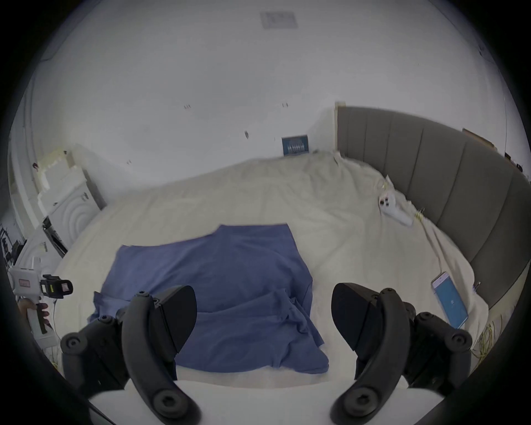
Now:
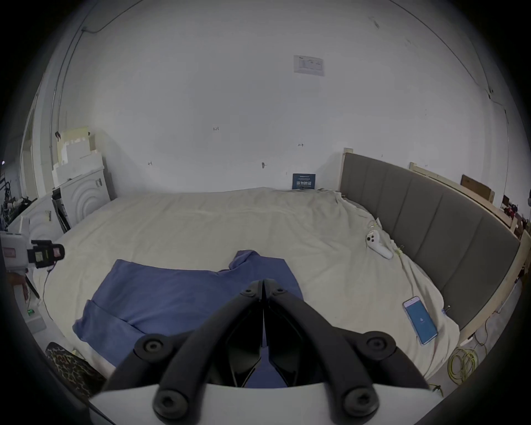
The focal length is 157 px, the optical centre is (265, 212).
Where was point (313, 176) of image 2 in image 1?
[305, 138]
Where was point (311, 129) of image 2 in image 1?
[294, 87]
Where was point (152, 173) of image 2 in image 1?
[133, 171]
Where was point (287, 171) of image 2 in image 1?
[274, 136]
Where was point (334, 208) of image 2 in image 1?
[335, 170]
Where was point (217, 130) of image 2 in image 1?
[189, 108]
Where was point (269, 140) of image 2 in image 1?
[249, 106]
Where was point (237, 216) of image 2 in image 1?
[223, 197]
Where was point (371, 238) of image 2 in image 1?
[385, 202]
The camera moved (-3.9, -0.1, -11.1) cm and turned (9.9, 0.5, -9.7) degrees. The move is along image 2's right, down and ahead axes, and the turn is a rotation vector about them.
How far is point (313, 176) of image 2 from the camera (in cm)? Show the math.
Match in image 1: (305, 138)
Lens distortion: too large to triangulate
Depth by eye ~ 114.5 cm
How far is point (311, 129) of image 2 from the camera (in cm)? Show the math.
Match in image 1: (294, 87)
Lens distortion: too large to triangulate
Depth by eye ~ 99.6 cm
